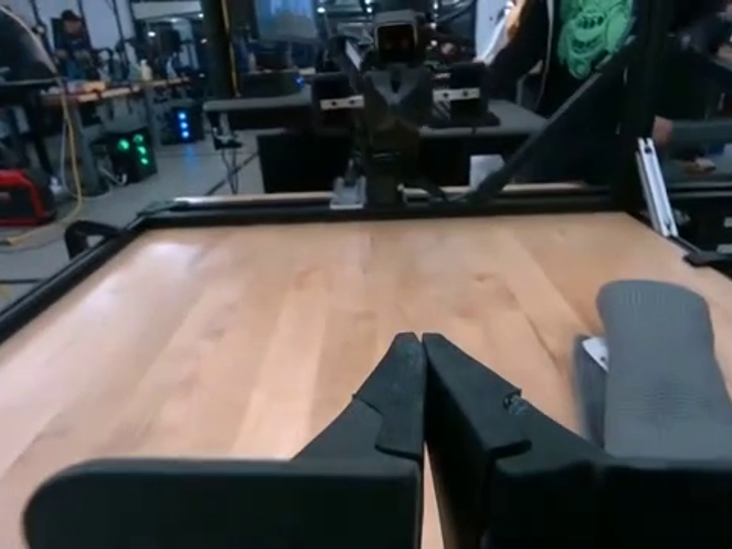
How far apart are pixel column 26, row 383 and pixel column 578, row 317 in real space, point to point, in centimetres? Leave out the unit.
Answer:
46.5
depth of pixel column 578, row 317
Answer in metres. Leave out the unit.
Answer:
0.434
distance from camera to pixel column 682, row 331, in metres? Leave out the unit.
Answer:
0.325
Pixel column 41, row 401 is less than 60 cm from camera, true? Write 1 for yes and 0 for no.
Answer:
1
